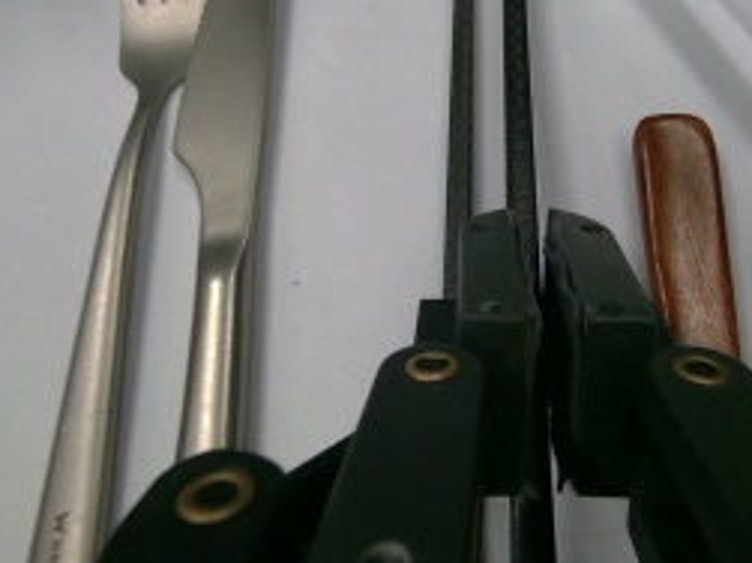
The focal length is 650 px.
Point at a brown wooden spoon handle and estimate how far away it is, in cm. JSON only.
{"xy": [672, 148], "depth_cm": 12.9}
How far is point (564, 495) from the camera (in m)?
0.091
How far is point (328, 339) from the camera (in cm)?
12.7
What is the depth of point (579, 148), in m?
0.140
